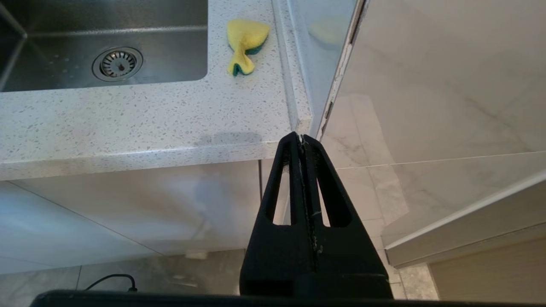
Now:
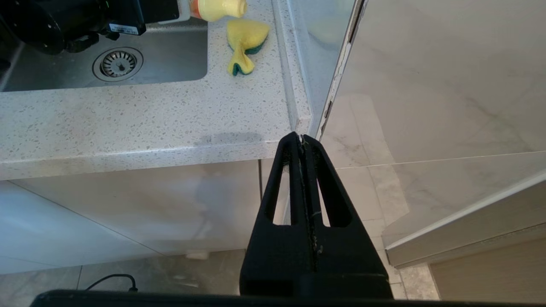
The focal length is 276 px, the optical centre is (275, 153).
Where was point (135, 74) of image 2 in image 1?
[134, 74]
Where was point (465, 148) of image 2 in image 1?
[465, 148]
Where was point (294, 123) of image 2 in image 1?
[294, 123]
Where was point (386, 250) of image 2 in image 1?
[386, 250]
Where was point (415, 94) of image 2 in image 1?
[415, 95]
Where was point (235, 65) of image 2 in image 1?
[235, 65]
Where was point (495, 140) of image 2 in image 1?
[494, 140]
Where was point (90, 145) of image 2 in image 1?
[90, 145]
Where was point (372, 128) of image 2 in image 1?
[372, 129]
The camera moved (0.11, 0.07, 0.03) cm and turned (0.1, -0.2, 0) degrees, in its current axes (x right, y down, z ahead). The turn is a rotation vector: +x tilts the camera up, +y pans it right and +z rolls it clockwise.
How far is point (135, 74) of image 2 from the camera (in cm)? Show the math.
Match in image 1: (134, 74)
Lens distortion: small
Without the rotation = (134, 74) rotated by (-0.1, 0.2, 0) degrees = (135, 75)
Shift in y = 75 - 74 = 1 px, too small to triangulate
Estimated depth ≈ 38.0 cm
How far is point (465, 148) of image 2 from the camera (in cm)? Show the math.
Match in image 1: (465, 148)
Lens distortion: small
Without the rotation = (465, 148) rotated by (-0.1, 0.2, 0) degrees = (466, 148)
Shift in x = 466 - 465 = 1 px, too small to triangulate
Estimated depth ≈ 35.9 cm
